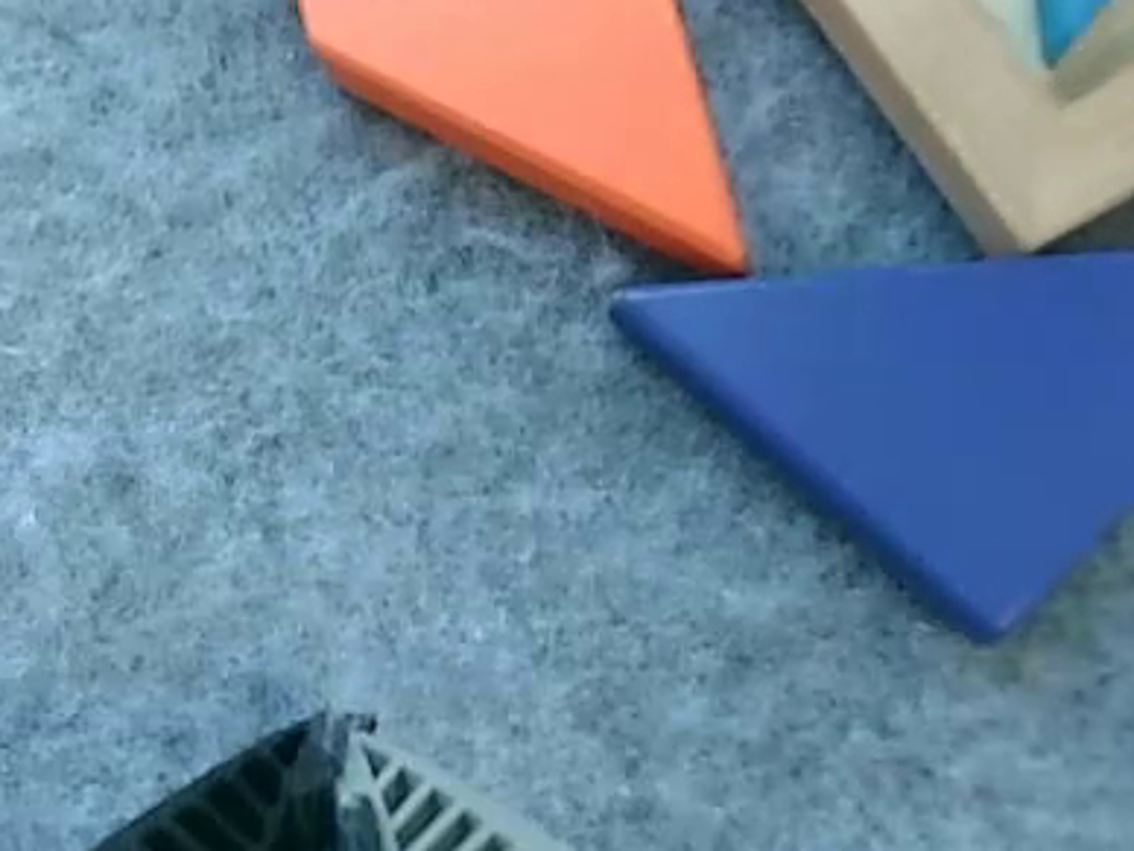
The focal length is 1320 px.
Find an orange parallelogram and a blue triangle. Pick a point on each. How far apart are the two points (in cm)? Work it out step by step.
Orange parallelogram: at (498, 10), depth ≈ 13.0 cm
Blue triangle: at (980, 416), depth ≈ 12.0 cm
Gap in the image plane ≈ 5.9 cm
Depth gap = 13.0 - 12.0 = 1.0 cm
Straight-line distance = √(gap in the image plane² + depth gap²) = √(5.9² + 1.0²) = 6.0 cm
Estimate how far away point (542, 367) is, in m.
0.136
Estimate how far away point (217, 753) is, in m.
0.139
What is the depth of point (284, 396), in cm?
14.0
